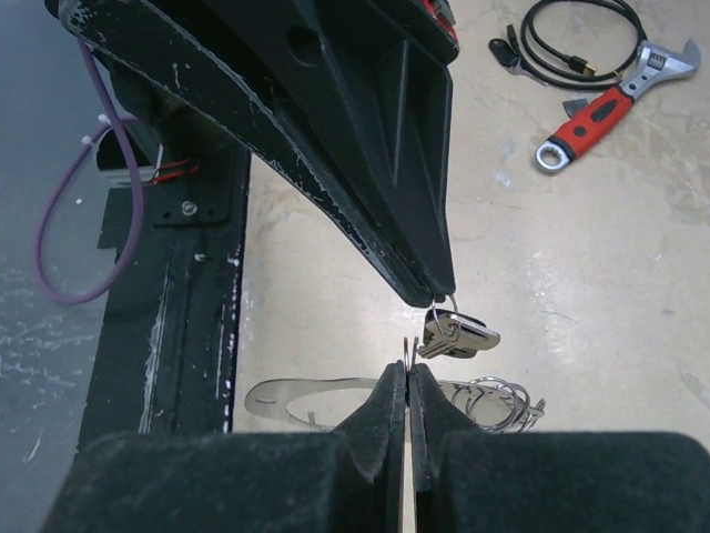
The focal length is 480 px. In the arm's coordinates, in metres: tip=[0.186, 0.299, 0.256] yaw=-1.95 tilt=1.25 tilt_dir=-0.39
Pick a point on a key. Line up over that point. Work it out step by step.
Key: pixel (466, 338)
Spot straight below the gripper: (405, 442)
Offset right in the image ≈ 0.020 m
Offset up in the image ≈ 0.010 m
Image right, in the arm's axes = (cos(yaw), sin(yaw)) = (cos(-1.95), sin(-1.95)) = (-0.370, -0.929)
Image up, in the arm's axes = (-sin(yaw), cos(yaw)) = (0.929, -0.370)
Move = offset right × image right + offset up × image up = 0.020 × (-0.370, -0.929) + 0.010 × (0.929, -0.370) = (0.002, -0.022) m
Goal = tip + move = (0.186, 0.299) + (0.002, -0.022) = (0.188, 0.277) m
Length of the move = √(0.002² + (-0.022)²) = 0.022 m
Lined up before moving (within 0.02 m)? 0.022 ≥ 0.02, so no
